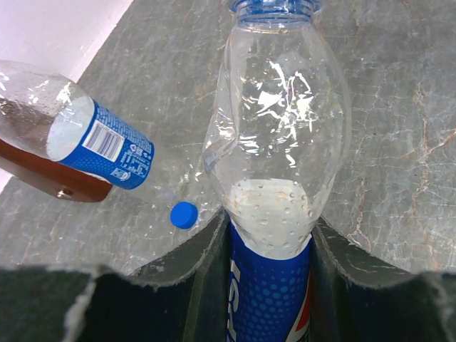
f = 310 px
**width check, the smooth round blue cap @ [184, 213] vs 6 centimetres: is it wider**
nope

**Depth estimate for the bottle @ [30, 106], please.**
22.0 centimetres

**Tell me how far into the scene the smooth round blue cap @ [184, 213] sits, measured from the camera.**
34.5 centimetres

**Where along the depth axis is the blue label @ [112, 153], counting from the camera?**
27.5 centimetres

